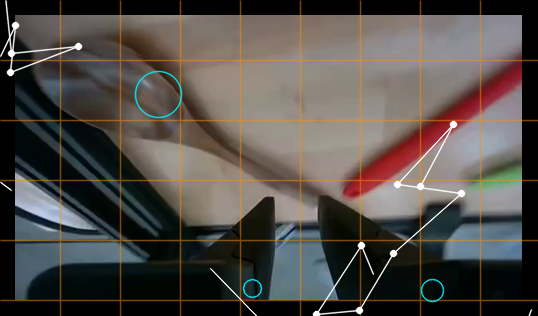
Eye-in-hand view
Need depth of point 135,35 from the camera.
The depth is 129mm.

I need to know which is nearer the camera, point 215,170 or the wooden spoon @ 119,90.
The wooden spoon @ 119,90 is the nearer one.

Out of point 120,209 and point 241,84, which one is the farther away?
The more distant is point 120,209.

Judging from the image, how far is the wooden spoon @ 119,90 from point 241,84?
They're about 66mm apart.

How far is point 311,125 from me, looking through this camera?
161mm, roughly.

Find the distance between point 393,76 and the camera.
Depth: 132mm.

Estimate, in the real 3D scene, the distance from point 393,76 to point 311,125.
Approximately 53mm.

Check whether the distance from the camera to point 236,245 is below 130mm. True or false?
true

